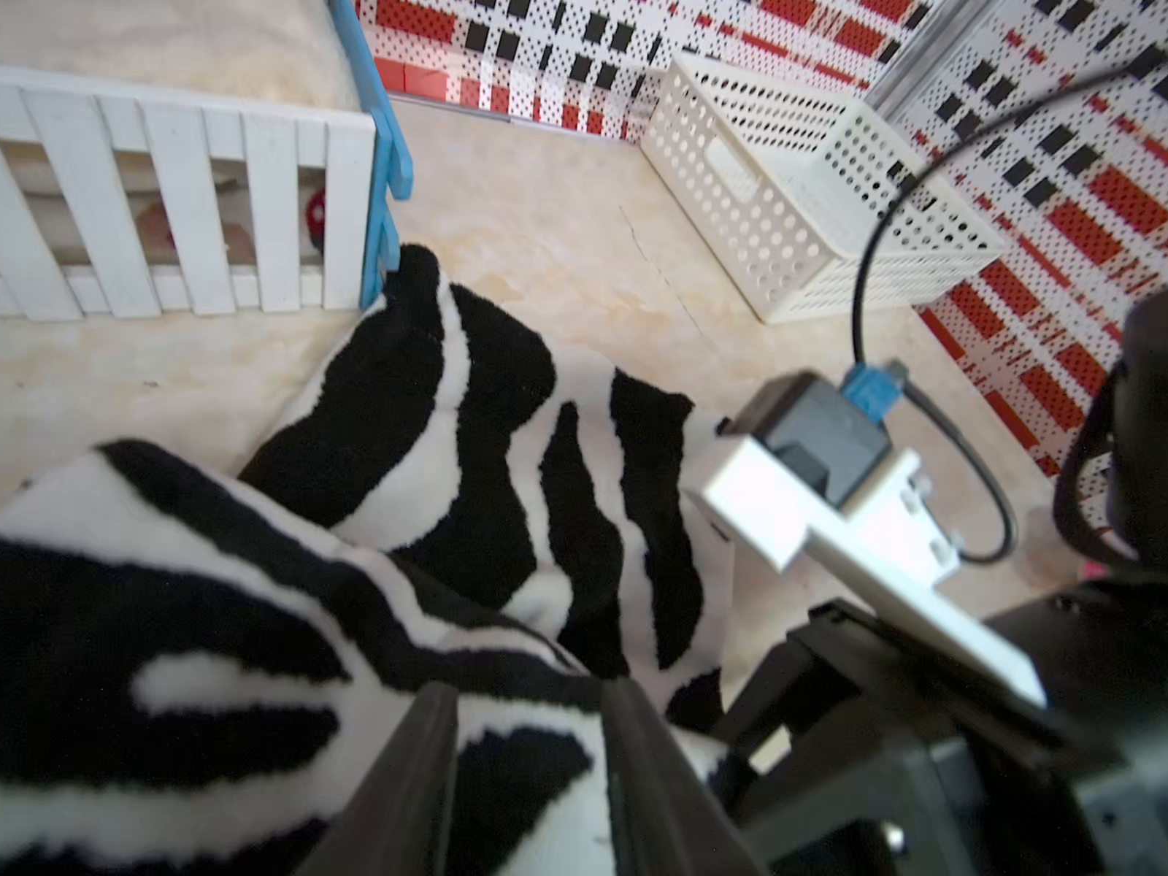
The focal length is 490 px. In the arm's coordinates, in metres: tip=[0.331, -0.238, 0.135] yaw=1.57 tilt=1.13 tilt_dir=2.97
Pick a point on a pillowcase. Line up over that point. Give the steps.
Pillowcase: at (482, 454)
Spot straight below the gripper: (414, 761)
Offset right in the image ≈ 0.015 m
Offset up in the image ≈ 0.123 m
Image right, in the arm's axes = (cos(yaw), sin(yaw)) = (cos(1.57), sin(1.57)) = (0.001, 1.000)
Image up, in the arm's axes = (-sin(yaw), cos(yaw)) = (-1.000, 0.001)
Move = offset right × image right + offset up × image up = 0.015 × (0.001, 1.000) + 0.123 × (-1.000, 0.001) = (-0.123, 0.015) m
Goal = tip + move = (0.331, -0.238) + (-0.123, 0.015) = (0.208, -0.223) m
Length of the move = √((-0.123)² + 0.015²) = 0.124 m
Lined up to begin with (within 0.02 m)? 0.124 ≥ 0.02, so no
